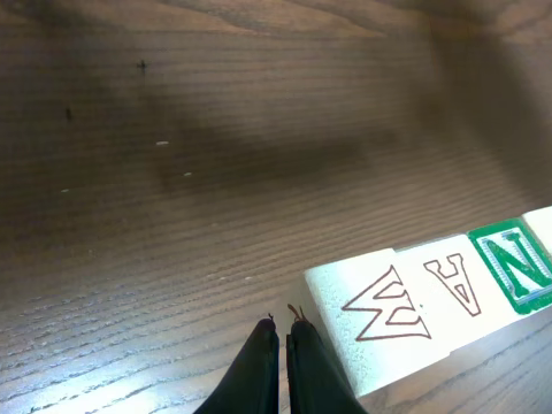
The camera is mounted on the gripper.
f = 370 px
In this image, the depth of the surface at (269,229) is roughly 19.4cm.
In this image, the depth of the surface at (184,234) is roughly 17.2cm.
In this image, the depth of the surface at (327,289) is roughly 8.6cm.
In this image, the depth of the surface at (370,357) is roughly 8.1cm.
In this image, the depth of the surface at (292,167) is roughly 20.3cm.
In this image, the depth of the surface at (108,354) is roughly 15.4cm.
